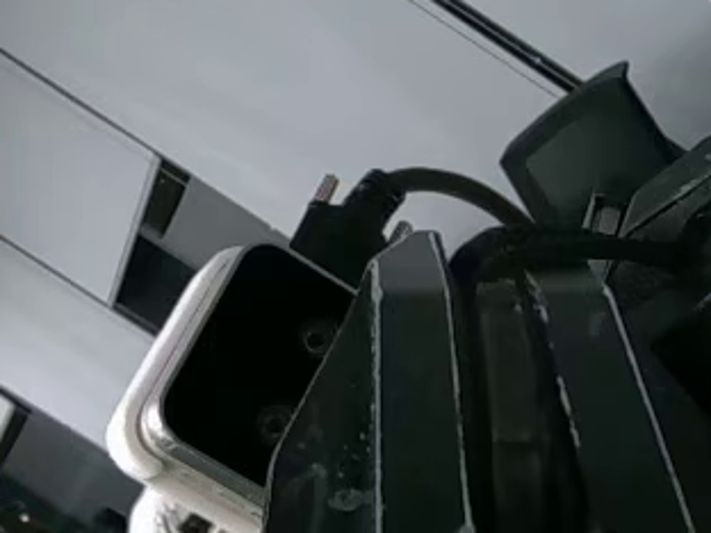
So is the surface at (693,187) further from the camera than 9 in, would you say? no
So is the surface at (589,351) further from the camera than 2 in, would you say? yes
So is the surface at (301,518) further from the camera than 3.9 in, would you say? no
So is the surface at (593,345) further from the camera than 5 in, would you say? no
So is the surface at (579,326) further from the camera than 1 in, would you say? yes
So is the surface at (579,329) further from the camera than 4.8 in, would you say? no
